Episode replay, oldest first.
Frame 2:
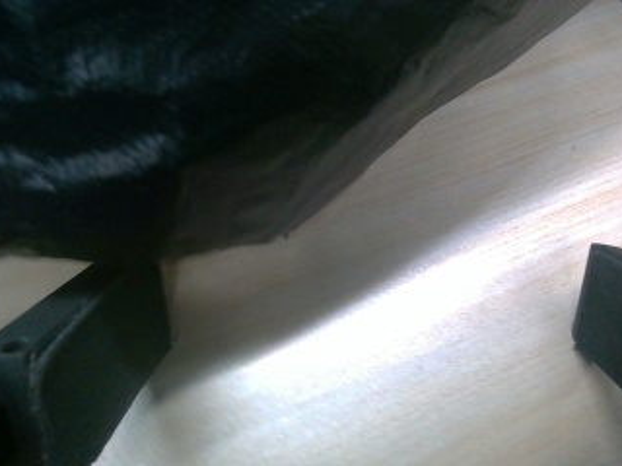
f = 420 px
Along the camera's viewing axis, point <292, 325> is 12.2 centimetres out.
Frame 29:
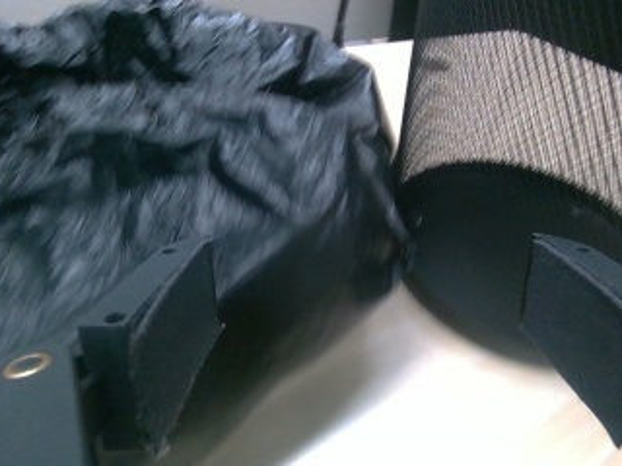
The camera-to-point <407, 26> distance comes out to 149.9 centimetres.
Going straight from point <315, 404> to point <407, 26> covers 156.8 centimetres.
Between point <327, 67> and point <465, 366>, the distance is 23.8 centimetres.
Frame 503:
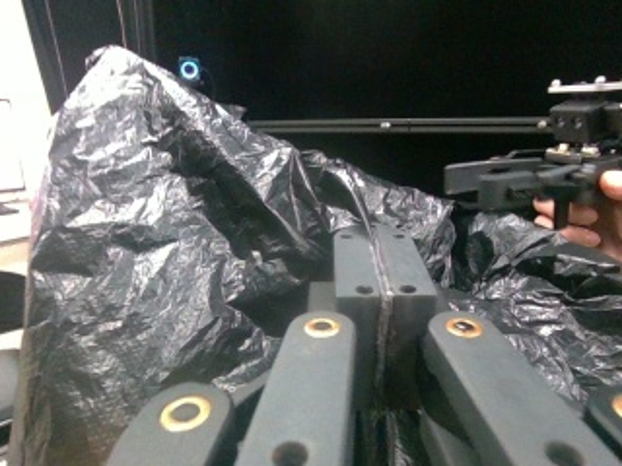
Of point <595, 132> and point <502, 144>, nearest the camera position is point <595, 132>.
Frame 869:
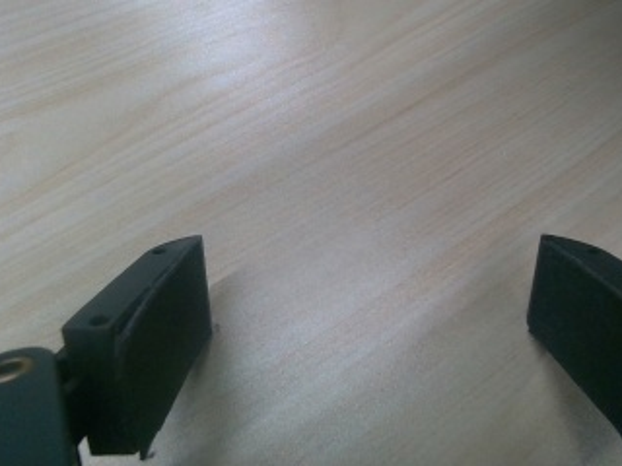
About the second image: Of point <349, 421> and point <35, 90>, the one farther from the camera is point <35, 90>.
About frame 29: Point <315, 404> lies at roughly 21.7 centimetres from the camera.
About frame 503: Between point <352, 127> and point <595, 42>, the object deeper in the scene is point <352, 127>.
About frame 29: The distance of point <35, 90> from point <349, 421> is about 32.3 centimetres.
